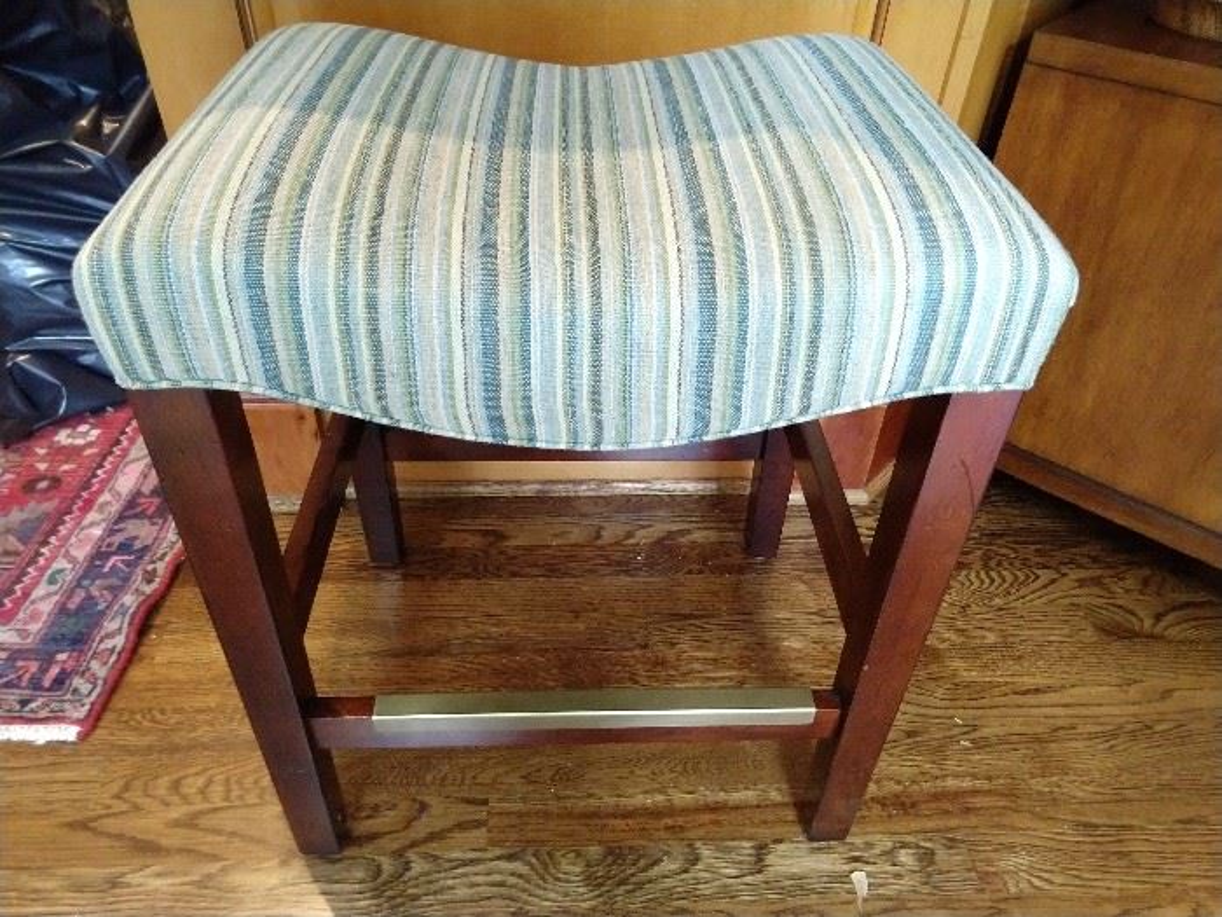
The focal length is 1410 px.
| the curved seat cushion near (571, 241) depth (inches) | 29 |
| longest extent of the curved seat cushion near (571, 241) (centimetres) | 51 |
